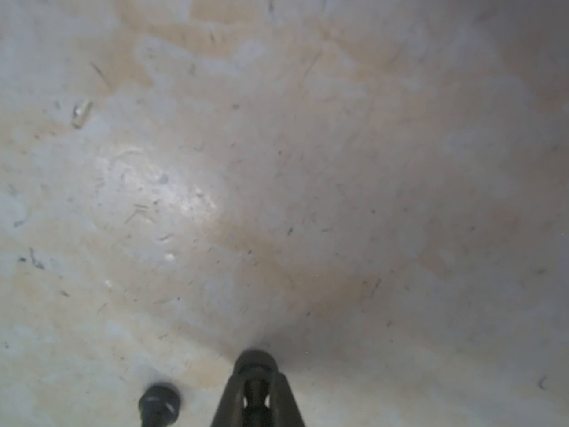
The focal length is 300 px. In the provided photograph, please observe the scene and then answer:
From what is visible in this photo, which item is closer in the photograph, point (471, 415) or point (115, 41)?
point (115, 41)

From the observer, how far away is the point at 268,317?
0.094m

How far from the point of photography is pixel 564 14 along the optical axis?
64mm

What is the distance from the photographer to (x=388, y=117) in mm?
71

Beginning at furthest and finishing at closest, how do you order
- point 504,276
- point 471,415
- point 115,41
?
1. point 471,415
2. point 504,276
3. point 115,41

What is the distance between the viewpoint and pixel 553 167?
75 mm

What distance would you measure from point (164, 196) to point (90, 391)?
8.7 centimetres

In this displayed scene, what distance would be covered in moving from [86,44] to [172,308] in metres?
0.073

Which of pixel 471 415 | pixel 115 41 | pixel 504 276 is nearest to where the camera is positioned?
pixel 115 41

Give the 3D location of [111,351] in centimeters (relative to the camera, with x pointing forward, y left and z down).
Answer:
(10.2, 6.2, 4.6)

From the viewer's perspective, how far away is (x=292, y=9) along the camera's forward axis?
63 mm

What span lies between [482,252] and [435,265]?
0.48 inches

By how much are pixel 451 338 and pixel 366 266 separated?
3.6 cm

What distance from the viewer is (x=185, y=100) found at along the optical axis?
0.229ft

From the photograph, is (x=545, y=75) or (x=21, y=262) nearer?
(x=545, y=75)

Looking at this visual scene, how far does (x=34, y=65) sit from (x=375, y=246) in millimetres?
98

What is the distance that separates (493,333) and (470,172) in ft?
0.160

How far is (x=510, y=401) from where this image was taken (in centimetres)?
10.4

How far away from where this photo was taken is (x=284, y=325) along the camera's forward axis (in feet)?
0.312

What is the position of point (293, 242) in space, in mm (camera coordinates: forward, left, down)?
(84, -2, 8)

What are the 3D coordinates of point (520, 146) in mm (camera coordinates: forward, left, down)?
(74, -54, -14)

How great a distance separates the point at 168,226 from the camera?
0.271ft

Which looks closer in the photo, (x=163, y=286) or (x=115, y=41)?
(x=115, y=41)
